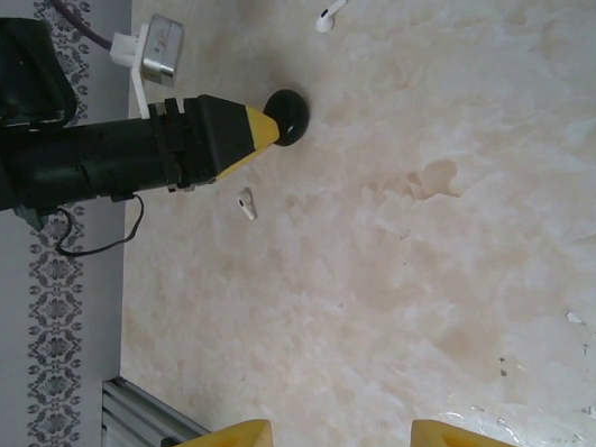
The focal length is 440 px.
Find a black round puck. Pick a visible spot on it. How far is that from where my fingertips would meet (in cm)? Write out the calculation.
Where the fingertips would meet: at (342, 441), depth ≈ 9.3 cm
Black round puck: at (286, 116), depth ≈ 38.5 cm
Ahead = object depth − fingertip depth = 38.5 − 9.3 = 29.2 cm
Right of the fingertips ≈ -4.6 cm
Down from the fingertips ≈ -17.3 cm
Distance = √(ahead² + right² + down²) = √(29.2² + (-4.6)² + (-17.3)²) = 34.3 cm
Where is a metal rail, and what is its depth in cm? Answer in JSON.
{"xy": [148, 416], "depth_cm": 61.4}
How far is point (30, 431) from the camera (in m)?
0.649
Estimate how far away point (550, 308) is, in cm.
26.1
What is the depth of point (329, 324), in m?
0.381
